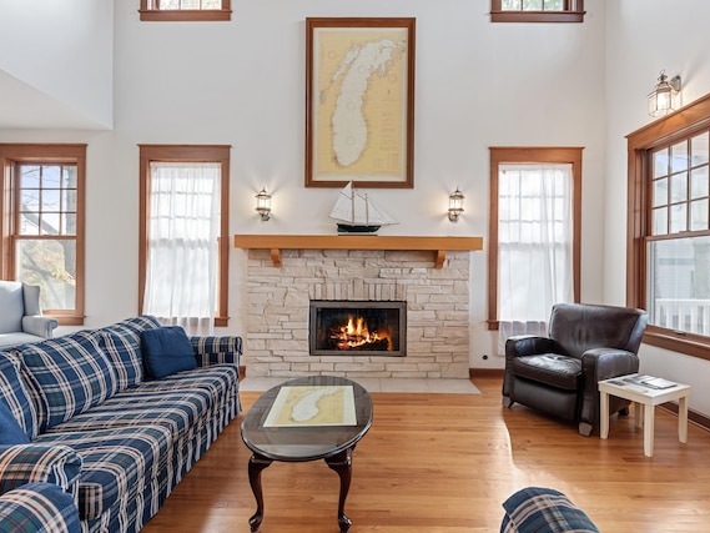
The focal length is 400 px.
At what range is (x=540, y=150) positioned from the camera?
174 inches

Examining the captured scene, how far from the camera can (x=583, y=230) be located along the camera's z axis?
14.6 ft

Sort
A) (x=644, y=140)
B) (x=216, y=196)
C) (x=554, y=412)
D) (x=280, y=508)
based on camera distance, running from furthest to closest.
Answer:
(x=216, y=196), (x=644, y=140), (x=554, y=412), (x=280, y=508)

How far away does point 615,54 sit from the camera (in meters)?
4.22

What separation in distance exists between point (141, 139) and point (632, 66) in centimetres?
514

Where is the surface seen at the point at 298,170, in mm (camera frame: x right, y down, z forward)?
(-619, -1063, 4470)

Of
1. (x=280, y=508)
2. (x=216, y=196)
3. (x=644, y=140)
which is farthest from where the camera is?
(x=216, y=196)

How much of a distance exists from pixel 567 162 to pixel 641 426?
8.93ft

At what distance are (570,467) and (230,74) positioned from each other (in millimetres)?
4731

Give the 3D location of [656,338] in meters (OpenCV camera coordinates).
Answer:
(2.70, 0.65, 3.60)

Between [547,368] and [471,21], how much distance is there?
369 cm

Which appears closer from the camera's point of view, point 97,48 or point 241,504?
point 241,504

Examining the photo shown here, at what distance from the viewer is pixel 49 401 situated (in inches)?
80.7

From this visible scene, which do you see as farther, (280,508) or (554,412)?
(554,412)

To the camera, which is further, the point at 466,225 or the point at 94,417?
the point at 466,225

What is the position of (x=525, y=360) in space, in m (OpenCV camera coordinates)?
(1.44, 0.78, 3.38)

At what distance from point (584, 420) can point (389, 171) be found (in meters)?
2.92

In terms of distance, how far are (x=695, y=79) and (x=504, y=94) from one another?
5.49ft

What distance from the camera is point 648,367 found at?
3738mm

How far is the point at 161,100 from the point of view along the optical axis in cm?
447

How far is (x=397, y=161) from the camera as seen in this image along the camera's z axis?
14.5 ft

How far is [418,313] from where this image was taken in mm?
4397

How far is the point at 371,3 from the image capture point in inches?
174
